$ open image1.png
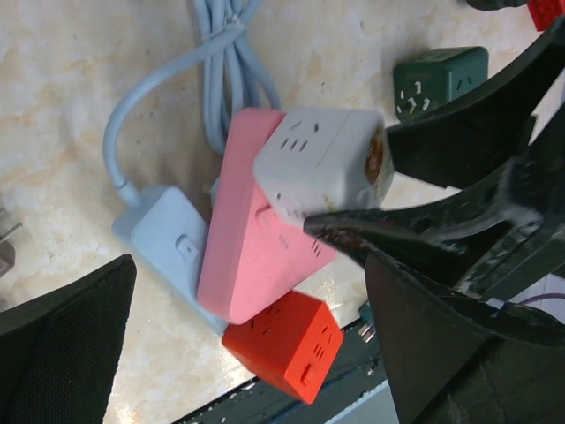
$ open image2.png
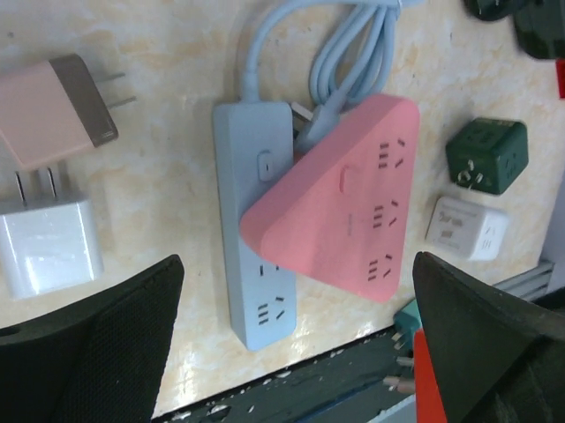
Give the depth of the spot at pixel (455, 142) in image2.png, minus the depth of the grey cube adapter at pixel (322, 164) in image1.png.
18.3 cm
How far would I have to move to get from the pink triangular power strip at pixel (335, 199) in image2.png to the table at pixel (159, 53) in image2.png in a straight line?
approx. 12.9 cm
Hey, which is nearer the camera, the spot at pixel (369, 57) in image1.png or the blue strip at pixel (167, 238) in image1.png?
the blue strip at pixel (167, 238) in image1.png
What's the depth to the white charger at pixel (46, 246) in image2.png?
approx. 18.3 cm
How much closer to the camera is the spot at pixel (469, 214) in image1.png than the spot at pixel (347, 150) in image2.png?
8.1 cm
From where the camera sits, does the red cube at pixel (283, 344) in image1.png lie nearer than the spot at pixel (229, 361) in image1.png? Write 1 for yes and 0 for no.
1
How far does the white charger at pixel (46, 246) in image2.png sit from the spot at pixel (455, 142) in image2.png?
approx. 35.7 cm
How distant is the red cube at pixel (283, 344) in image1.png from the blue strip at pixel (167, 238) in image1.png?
approx. 10.6 cm
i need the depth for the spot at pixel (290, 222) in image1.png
approx. 22.7 cm
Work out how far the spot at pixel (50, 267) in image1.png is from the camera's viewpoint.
approx. 23.7 cm
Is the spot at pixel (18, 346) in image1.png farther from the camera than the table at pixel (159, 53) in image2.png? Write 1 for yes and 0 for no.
0
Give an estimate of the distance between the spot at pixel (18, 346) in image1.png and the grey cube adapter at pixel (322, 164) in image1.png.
approx. 15.4 cm
